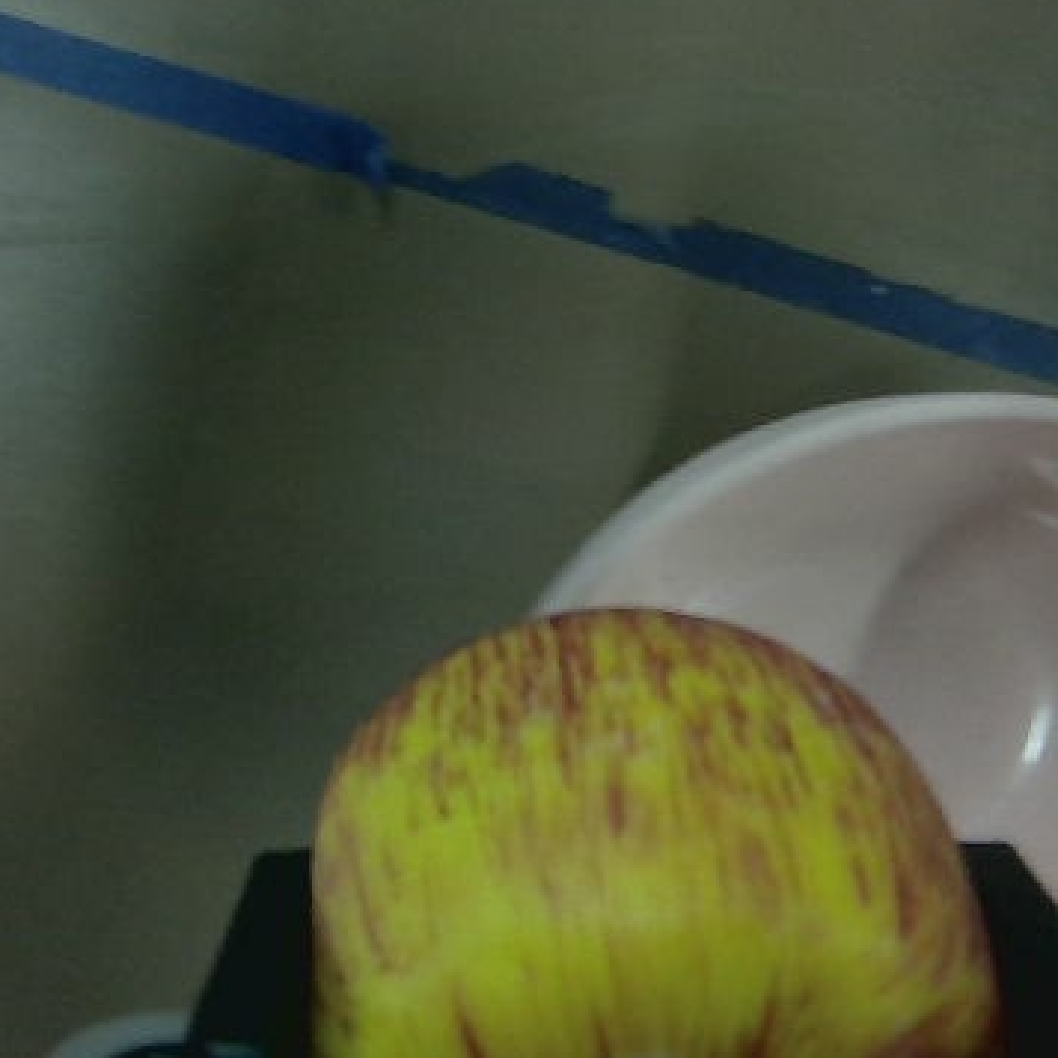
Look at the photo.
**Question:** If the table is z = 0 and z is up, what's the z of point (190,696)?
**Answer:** roughly 0 millimetres

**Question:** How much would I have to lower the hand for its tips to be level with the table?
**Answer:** roughly 106 millimetres

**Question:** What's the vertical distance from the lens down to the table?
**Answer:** roughly 250 millimetres

